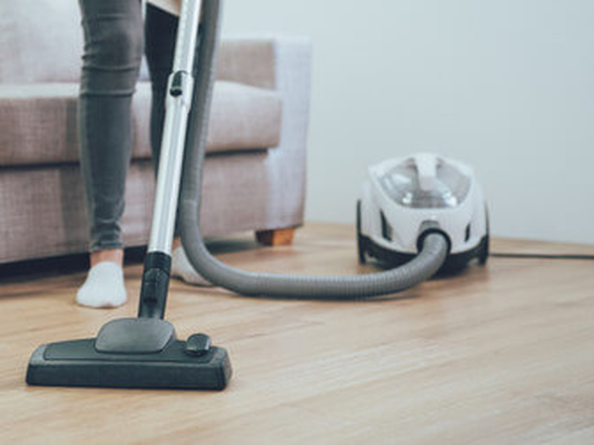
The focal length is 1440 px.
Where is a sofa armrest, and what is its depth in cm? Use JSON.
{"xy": [296, 99], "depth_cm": 347.3}
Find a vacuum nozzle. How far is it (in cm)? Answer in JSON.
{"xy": [131, 359], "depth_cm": 212.0}
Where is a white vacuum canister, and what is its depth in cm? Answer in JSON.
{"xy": [421, 211], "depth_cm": 290.5}
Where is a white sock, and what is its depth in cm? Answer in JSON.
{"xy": [103, 286], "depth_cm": 267.5}
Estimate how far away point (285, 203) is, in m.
3.47
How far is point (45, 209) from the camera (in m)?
2.95
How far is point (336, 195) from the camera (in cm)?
408.1
